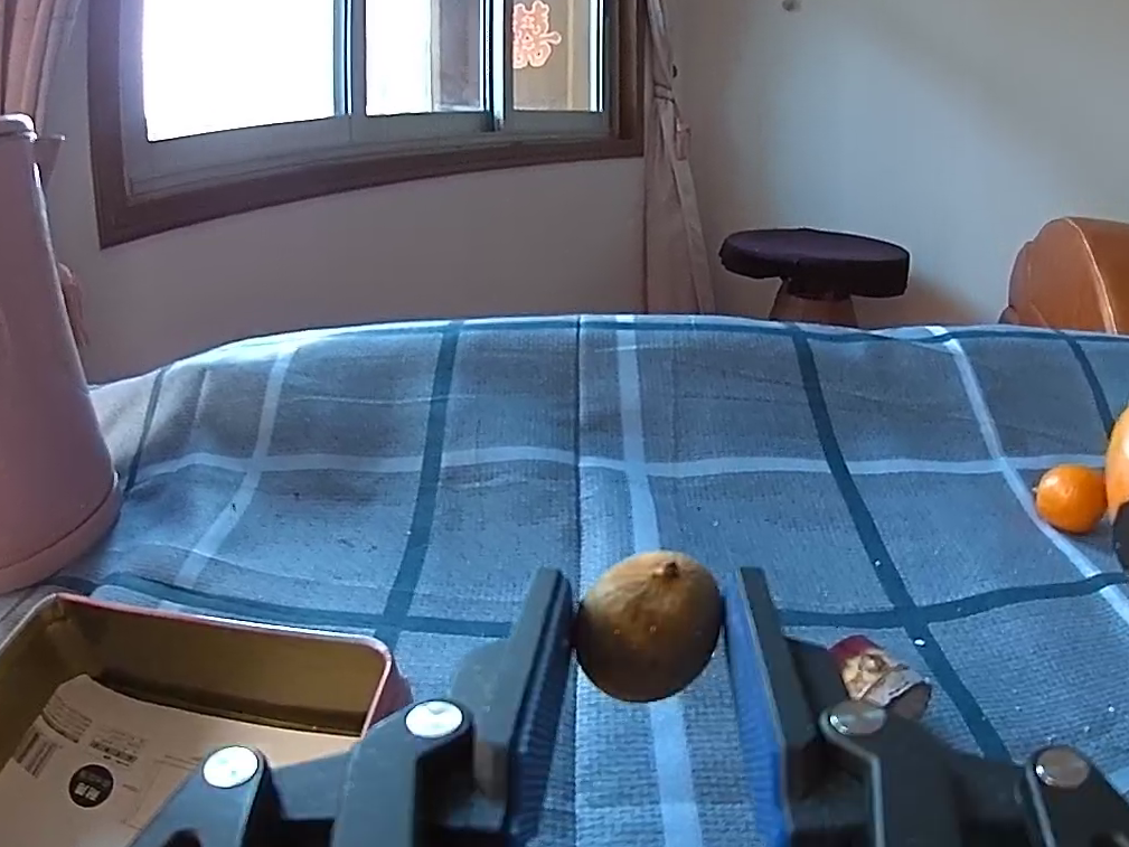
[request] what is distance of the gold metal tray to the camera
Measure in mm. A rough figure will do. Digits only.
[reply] 180
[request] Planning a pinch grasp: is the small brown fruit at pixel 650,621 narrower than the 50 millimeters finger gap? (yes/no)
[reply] yes
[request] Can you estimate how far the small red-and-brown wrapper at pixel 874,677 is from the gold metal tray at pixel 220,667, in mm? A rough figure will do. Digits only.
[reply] 204
